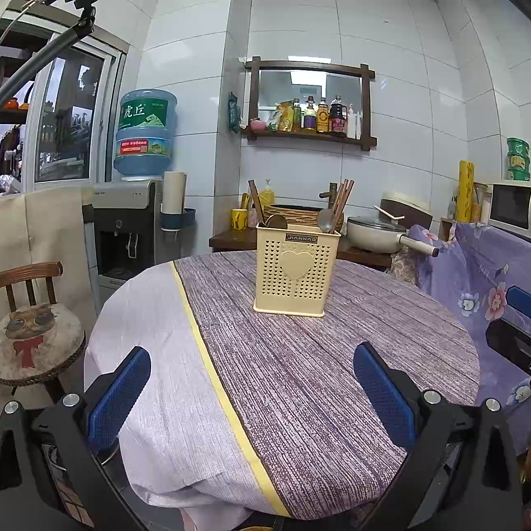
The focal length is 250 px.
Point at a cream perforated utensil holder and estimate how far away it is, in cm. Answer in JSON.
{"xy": [297, 255], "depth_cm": 41.1}
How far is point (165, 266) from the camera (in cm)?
65.0
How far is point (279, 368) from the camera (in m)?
0.307
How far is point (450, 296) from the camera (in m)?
0.828
